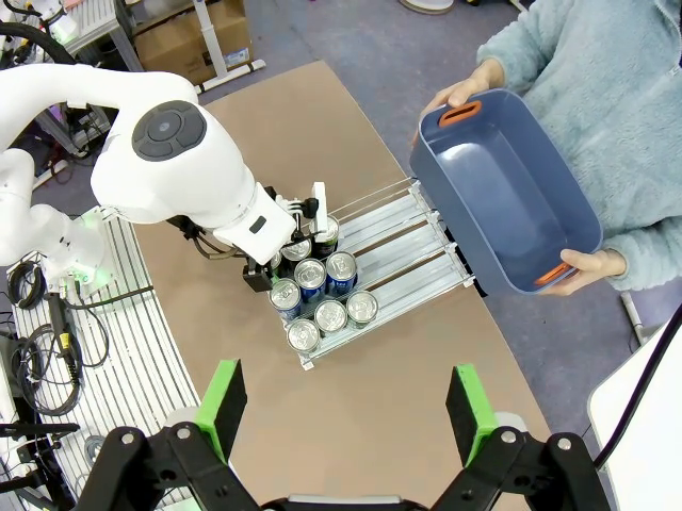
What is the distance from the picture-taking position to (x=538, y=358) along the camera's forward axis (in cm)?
162.7

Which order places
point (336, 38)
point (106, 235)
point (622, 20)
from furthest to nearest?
1. point (336, 38)
2. point (106, 235)
3. point (622, 20)

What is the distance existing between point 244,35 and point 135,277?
1.497 m

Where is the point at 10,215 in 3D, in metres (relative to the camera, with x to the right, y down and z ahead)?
(-0.618, -0.092, 0.526)

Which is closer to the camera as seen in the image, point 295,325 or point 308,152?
point 295,325

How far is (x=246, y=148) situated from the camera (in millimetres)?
837

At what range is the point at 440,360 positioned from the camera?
2.359ft

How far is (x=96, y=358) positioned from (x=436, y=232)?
0.877 meters

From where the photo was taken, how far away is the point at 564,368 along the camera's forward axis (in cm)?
162.0

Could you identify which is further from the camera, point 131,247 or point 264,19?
point 264,19

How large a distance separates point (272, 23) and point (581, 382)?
271.5 cm

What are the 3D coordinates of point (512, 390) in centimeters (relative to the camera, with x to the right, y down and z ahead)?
(35.4, 25.8, 70.4)

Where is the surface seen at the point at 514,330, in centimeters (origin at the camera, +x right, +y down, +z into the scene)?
(81.9, 31.1, 165.4)

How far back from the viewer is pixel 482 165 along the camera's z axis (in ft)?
2.121

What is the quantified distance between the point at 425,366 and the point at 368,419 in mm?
151

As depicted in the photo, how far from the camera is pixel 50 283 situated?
2.685 feet

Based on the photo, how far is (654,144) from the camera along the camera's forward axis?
40.4cm

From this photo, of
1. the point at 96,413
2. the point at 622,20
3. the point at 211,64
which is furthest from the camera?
the point at 211,64

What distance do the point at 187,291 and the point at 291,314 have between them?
26.1cm

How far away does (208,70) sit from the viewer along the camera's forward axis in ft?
6.051

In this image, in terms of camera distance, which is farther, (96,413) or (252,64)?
(252,64)

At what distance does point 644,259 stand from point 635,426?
20.19 inches

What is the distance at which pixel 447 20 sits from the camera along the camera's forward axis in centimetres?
211.0
